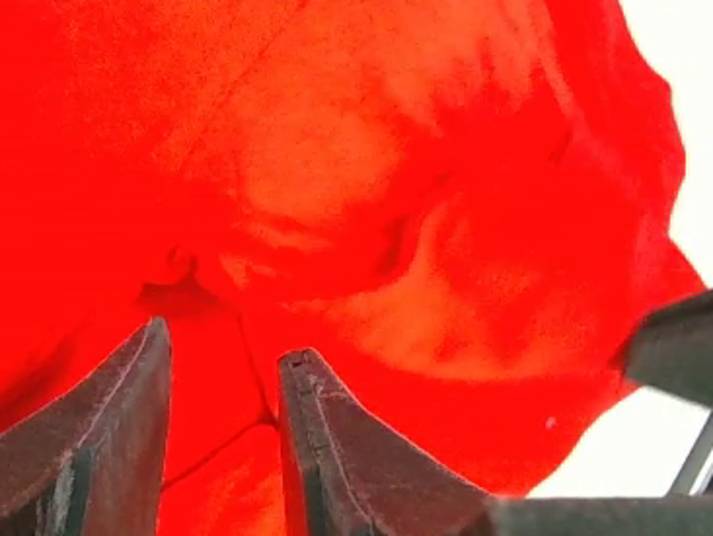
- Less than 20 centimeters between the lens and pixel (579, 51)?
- No
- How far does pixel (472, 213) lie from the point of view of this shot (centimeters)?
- 24.9 centimeters
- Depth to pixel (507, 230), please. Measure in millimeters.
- 261 millimeters
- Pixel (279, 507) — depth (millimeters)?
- 207 millimeters
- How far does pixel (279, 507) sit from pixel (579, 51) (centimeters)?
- 20.7 centimeters
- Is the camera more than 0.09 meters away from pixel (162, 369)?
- Yes
